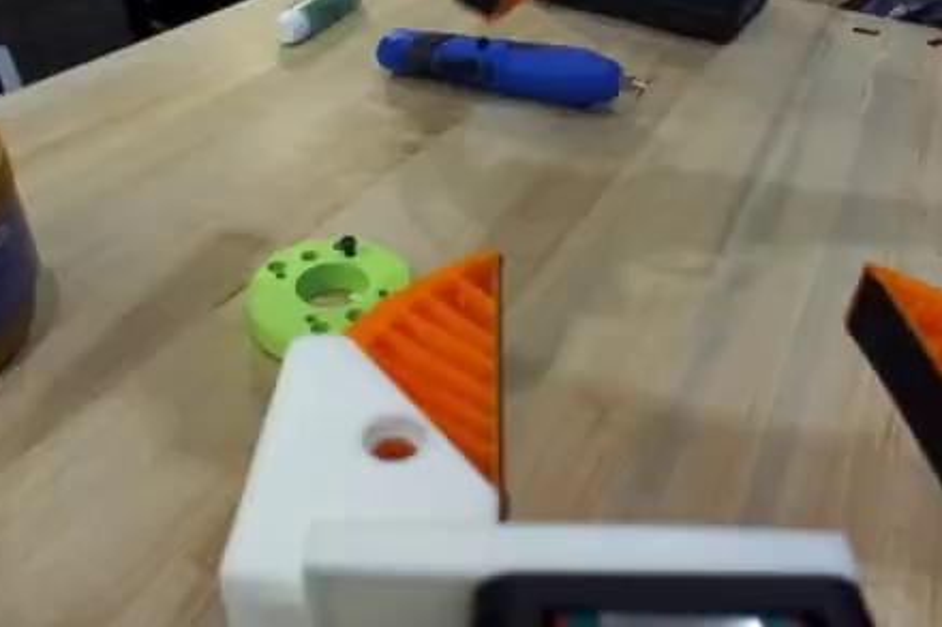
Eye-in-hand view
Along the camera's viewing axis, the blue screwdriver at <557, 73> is 61.8 cm out.
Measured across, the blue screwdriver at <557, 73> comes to 4.2 cm.
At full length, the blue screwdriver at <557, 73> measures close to 23.3 cm.
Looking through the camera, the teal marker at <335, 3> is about 76.2 cm away.
